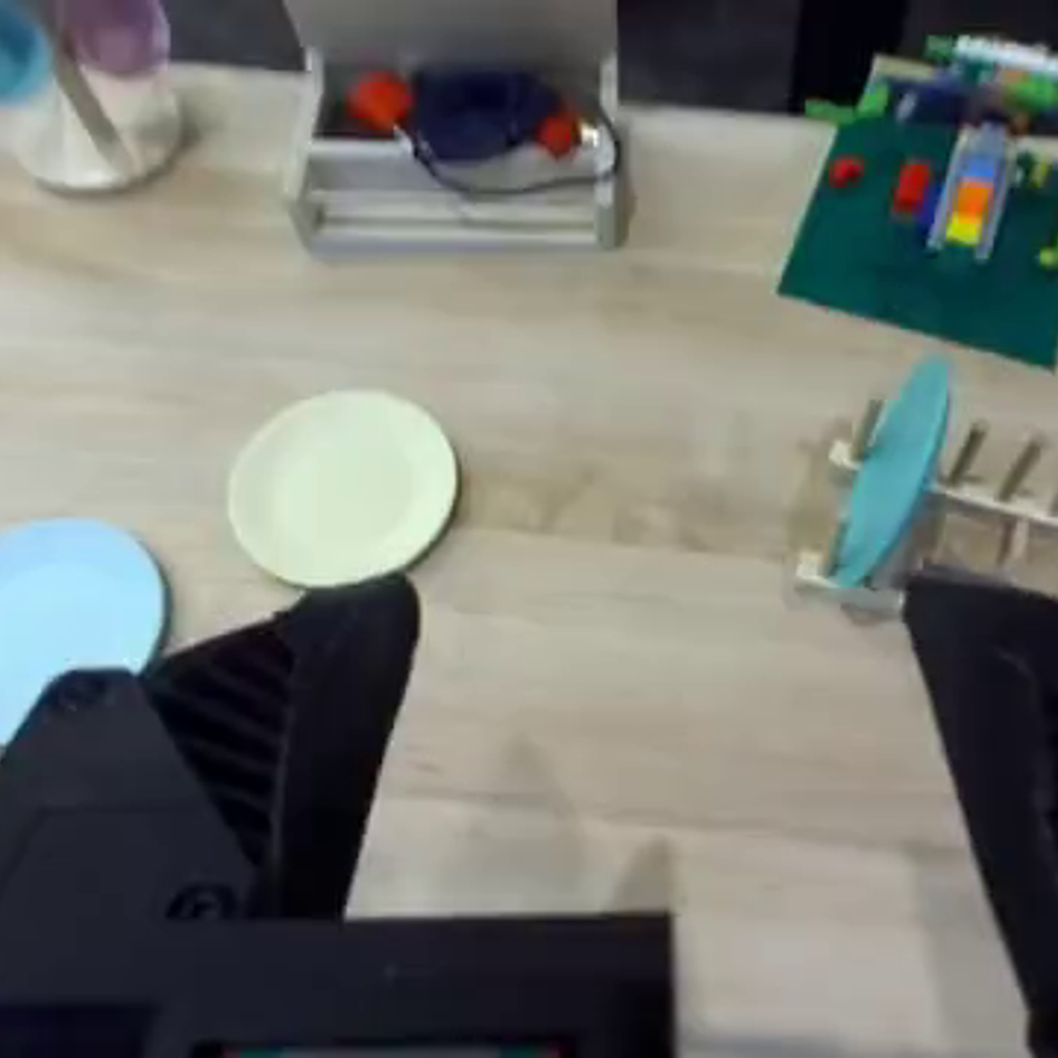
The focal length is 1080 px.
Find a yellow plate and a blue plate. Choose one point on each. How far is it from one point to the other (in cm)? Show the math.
Yellow plate: at (342, 480), depth ≈ 55.1 cm
Blue plate: at (42, 606), depth ≈ 51.8 cm
Offset across the image ≈ 14.9 cm
Depth offset = 55.1 − 51.8 = 3.3 cm
Distance = √(offset across the image² + depth offset²) = √(14.9² + 3.3²) = 15.3 cm
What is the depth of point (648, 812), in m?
0.481
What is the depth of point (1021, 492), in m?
0.543
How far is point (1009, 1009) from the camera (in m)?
0.445
